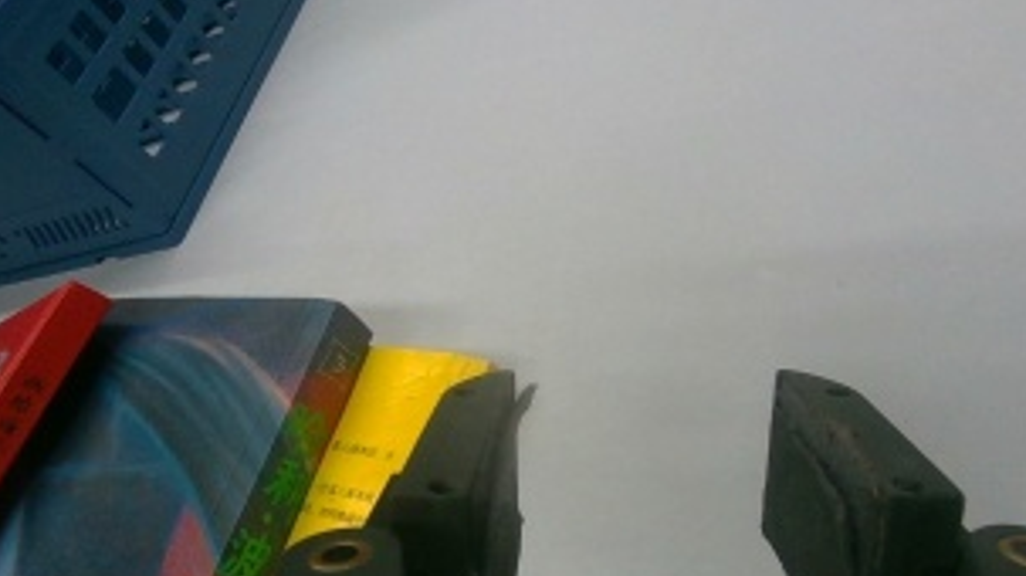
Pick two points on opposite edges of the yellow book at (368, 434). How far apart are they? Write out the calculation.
Real span ≈ 5.5 cm
Endpoints: (292, 530), (434, 353)
Apparent span = sqrt((434 - 292)^2 + (530 - 353)^2) = 227 px
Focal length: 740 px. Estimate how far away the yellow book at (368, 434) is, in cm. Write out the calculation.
Distance = focal length * real span / apparent span = 740 * 5.5 / 227 = 17.9 cm
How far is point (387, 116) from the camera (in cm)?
28.8
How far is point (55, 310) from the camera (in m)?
0.195
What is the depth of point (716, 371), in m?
0.174
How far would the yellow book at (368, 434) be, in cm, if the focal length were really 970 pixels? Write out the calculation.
Distance = focal length * real span / apparent span = 970 * 5.5 / 227 = 23.5 cm
